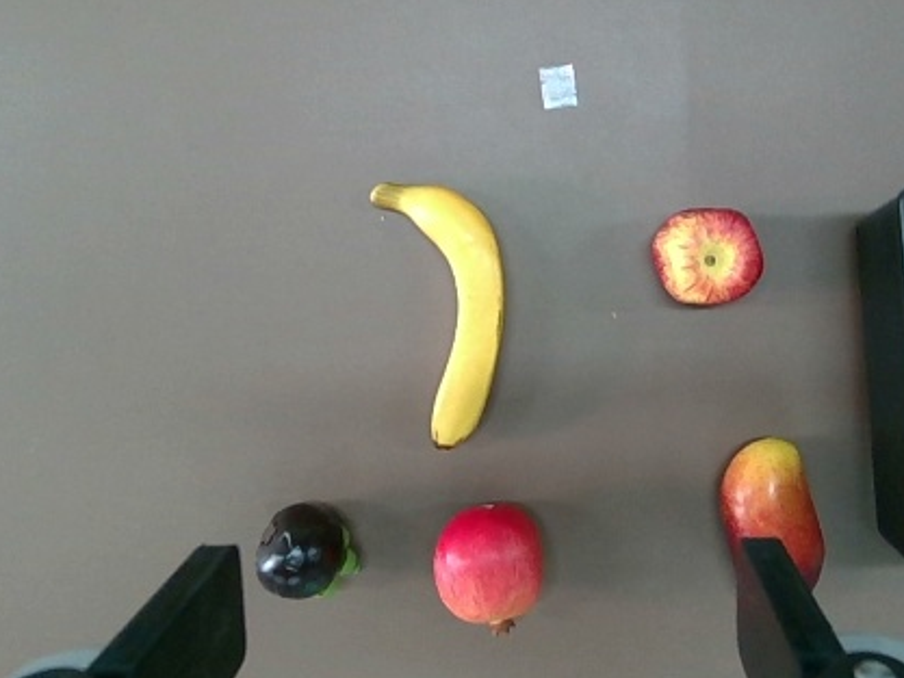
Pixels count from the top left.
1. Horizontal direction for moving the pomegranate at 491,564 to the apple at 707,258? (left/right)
Right
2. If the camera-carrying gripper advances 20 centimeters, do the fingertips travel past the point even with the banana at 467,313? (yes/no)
No
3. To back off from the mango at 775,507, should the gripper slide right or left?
Left
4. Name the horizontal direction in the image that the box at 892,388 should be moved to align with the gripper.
Left
